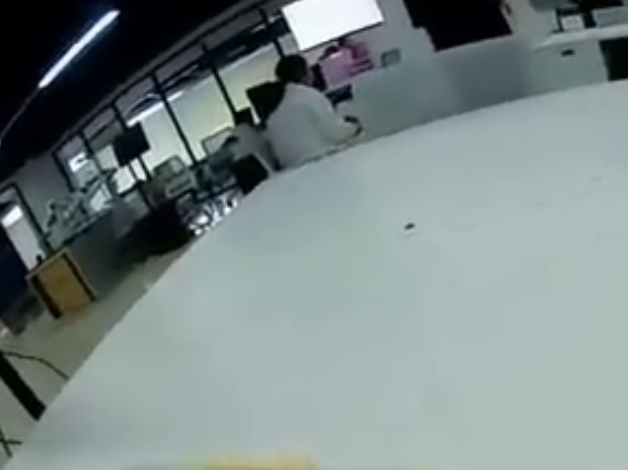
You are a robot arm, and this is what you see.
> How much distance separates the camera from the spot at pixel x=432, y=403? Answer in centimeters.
24.9 cm.
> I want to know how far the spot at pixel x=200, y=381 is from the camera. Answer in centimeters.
40.0 cm.
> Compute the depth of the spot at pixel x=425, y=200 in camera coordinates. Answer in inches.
22.5 in.
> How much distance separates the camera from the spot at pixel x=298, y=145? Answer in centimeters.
246.4 cm.
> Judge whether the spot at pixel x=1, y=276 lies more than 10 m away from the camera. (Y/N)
N.
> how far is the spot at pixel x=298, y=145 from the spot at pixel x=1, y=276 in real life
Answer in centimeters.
454.6 cm.
